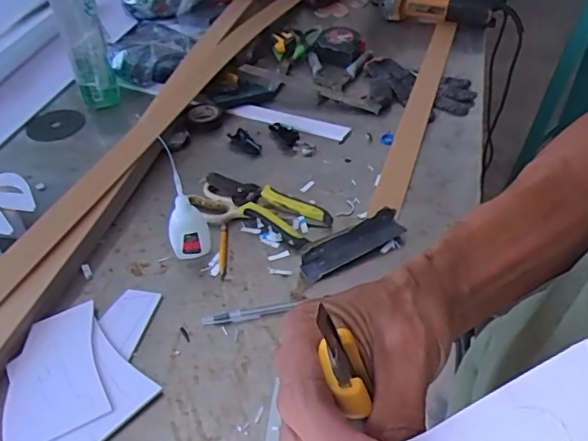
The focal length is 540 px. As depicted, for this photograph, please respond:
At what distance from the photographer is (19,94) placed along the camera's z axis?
919 mm

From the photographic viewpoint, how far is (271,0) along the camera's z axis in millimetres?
1171

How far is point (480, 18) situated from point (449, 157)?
0.48 metres

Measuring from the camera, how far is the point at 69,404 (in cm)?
48.3

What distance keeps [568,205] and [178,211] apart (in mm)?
401

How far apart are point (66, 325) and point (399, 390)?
16.98 inches

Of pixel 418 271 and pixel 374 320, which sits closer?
pixel 374 320

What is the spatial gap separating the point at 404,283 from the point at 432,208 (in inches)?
17.33

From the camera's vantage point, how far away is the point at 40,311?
562mm

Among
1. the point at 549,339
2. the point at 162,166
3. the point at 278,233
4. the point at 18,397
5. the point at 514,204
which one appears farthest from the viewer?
the point at 162,166

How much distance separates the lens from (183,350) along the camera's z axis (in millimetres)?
534

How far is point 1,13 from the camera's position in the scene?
4.020 feet

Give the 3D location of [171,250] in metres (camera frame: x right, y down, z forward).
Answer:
(-0.145, 0.035, 0.638)

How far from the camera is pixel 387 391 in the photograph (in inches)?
8.77

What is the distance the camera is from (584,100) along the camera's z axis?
69.43 inches

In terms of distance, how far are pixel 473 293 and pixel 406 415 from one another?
96mm

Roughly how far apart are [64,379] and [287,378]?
374 mm

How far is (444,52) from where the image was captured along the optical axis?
101.9 centimetres

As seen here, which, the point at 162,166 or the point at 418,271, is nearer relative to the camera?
the point at 418,271

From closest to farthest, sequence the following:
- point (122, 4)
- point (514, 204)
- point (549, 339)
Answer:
point (549, 339) < point (514, 204) < point (122, 4)

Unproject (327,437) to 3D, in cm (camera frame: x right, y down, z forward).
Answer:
(1.2, 7.7, 19.2)

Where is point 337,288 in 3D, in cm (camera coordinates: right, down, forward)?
(4.8, 7.6, 60.1)

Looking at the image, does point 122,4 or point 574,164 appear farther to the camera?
point 122,4
